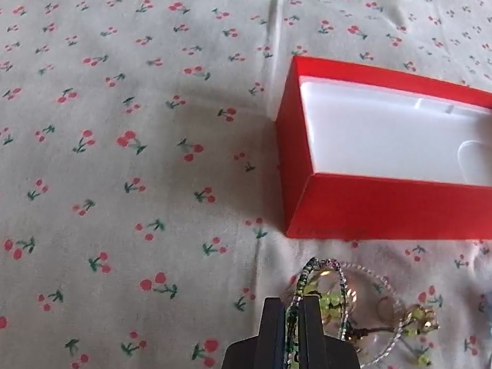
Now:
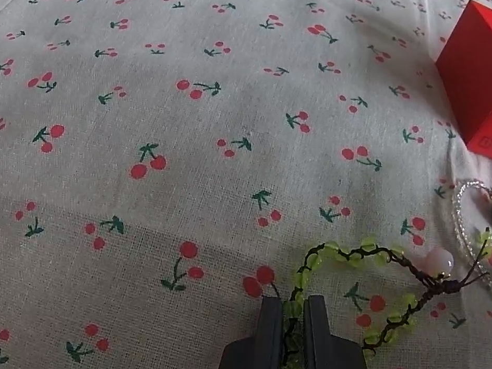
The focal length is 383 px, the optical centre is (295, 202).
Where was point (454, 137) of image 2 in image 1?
[264, 234]
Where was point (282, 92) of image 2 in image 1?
[84, 235]
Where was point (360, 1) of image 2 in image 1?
[189, 72]
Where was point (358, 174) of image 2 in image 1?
[154, 305]
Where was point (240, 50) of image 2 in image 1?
[55, 187]
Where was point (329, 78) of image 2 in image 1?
[131, 202]
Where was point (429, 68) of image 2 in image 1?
[259, 137]
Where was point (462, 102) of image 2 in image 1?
[283, 184]
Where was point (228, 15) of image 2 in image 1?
[47, 143]
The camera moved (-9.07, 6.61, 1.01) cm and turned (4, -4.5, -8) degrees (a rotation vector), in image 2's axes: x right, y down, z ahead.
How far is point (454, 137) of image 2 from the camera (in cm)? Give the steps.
In image 1: (264, 234)
Lens distortion: too large to triangulate
Depth by eye ≈ 19.5 cm
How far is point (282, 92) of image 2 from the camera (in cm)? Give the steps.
In image 1: (84, 235)
Lens distortion: too large to triangulate
Depth by eye ≈ 17.6 cm
